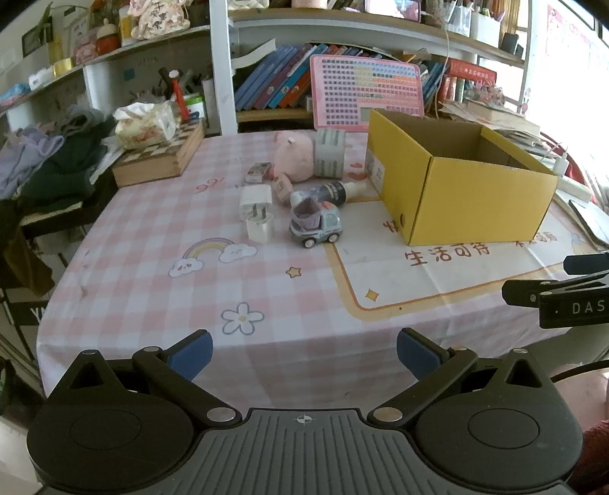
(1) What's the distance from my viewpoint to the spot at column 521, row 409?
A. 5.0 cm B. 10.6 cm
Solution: A. 5.0 cm
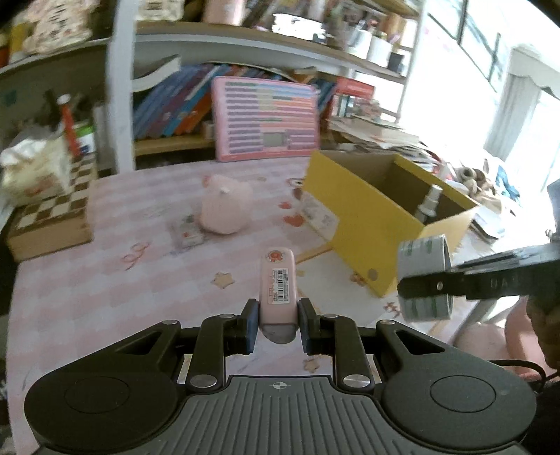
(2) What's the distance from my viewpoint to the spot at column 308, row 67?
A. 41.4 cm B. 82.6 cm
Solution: B. 82.6 cm
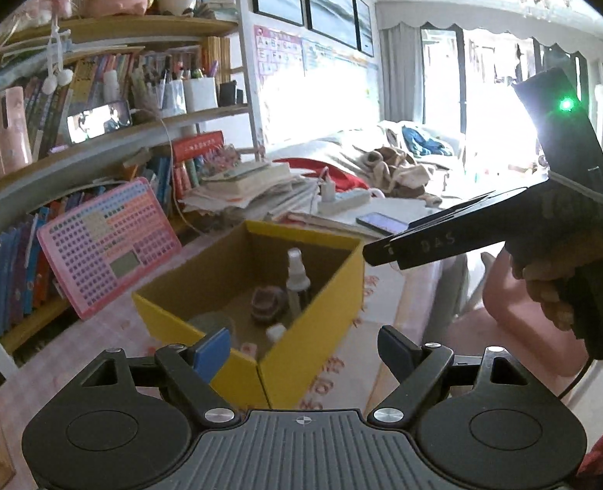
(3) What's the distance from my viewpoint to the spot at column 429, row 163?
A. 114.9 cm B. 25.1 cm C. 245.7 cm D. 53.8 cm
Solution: C. 245.7 cm
